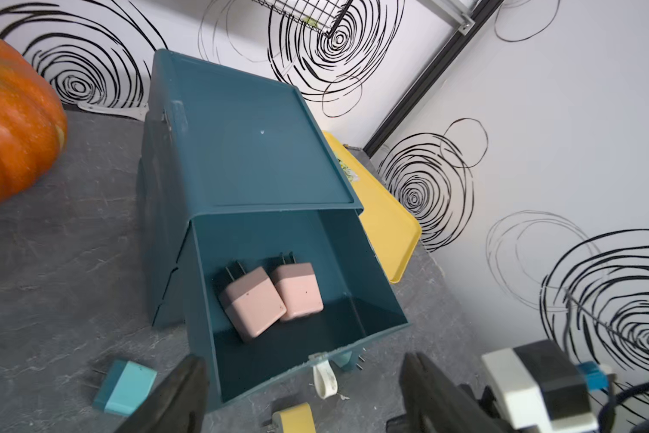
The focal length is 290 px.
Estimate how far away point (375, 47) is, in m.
0.688
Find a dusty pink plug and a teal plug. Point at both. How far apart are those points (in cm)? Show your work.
Dusty pink plug: at (250, 300), depth ~ 24.2 cm
Teal plug: at (130, 378), depth ~ 29.5 cm
Gap across the image ~ 16.2 cm
Depth gap = 29.5 - 24.2 = 5.3 cm
Total distance = sqrt(gap across the image**2 + depth gap**2) = sqrt(16.2**2 + 5.3**2) = 17.0 cm
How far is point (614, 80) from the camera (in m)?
0.528
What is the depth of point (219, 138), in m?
0.274
